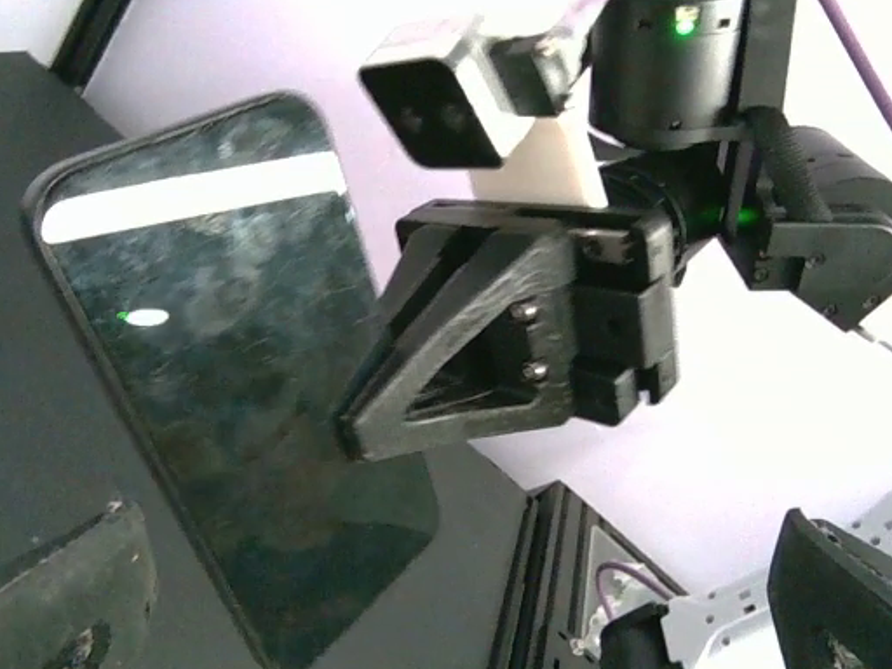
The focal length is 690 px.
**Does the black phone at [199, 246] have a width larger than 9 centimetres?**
no

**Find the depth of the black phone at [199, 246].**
approximately 14.8 centimetres

